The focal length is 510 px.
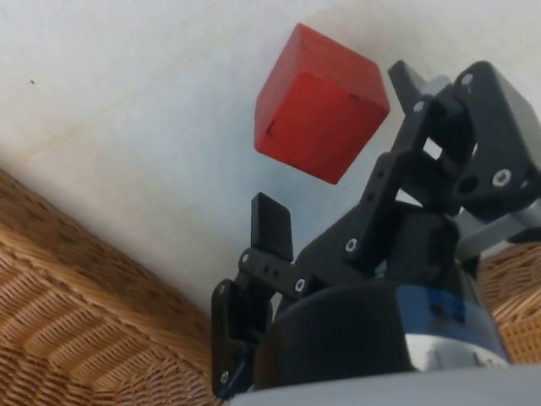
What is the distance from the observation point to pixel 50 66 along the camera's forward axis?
0.28 m

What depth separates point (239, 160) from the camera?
1.041ft

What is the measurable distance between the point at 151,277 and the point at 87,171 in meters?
0.10

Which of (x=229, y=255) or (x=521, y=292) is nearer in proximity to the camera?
(x=521, y=292)

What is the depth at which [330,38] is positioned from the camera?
0.868 ft

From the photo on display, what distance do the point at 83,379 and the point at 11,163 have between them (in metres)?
0.23

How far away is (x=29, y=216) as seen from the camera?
31.8cm

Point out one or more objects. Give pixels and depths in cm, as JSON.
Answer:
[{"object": "cube", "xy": [320, 103], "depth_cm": 22.6}]

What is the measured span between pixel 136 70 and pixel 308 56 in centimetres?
10.4

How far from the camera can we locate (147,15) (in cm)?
26.0

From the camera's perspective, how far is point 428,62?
0.898ft

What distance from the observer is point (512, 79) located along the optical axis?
0.917 feet

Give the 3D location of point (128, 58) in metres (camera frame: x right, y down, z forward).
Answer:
(-0.077, -0.082, 0.275)

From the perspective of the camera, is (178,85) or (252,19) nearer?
(252,19)

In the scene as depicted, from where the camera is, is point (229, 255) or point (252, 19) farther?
point (229, 255)

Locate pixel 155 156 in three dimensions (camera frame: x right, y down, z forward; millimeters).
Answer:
(-72, -34, 317)

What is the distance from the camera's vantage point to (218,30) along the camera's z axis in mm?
264

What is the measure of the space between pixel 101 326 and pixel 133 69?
0.22m
